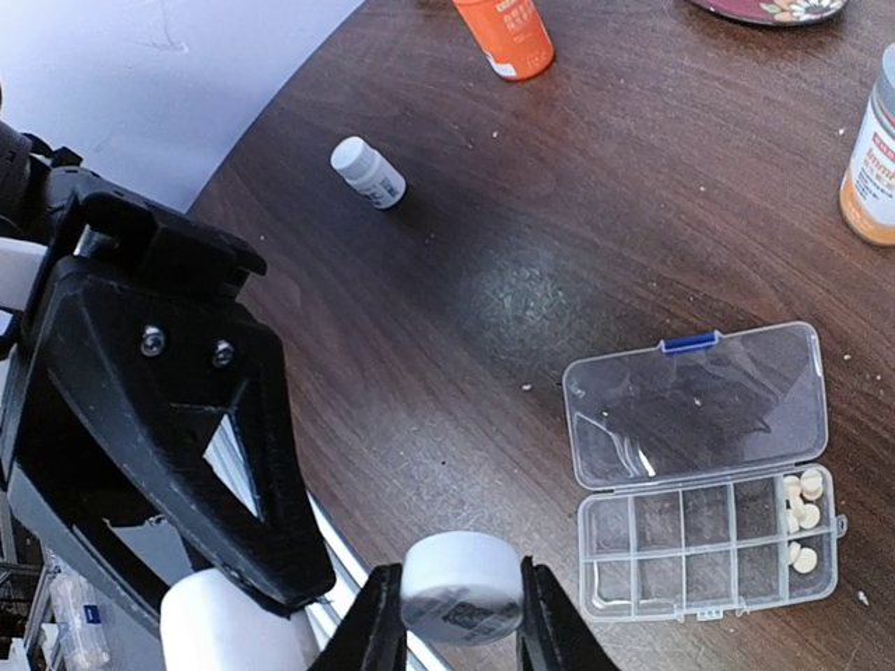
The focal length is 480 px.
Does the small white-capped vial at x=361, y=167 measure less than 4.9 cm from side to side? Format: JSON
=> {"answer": true}
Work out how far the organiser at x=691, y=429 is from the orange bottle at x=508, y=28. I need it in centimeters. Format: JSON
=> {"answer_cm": 29.3}
